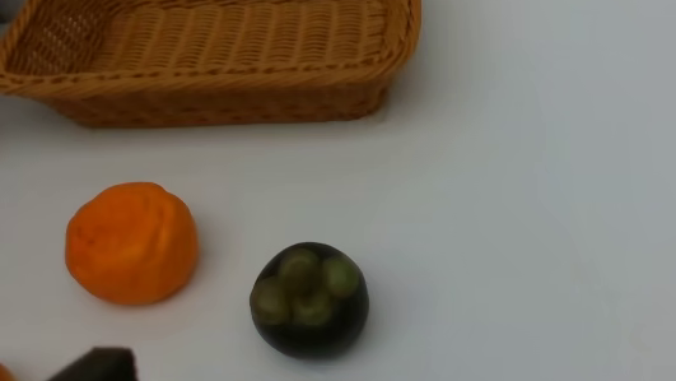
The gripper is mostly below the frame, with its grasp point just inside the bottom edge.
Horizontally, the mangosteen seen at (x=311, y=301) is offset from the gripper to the left.
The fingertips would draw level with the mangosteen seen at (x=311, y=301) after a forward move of 23.6cm.
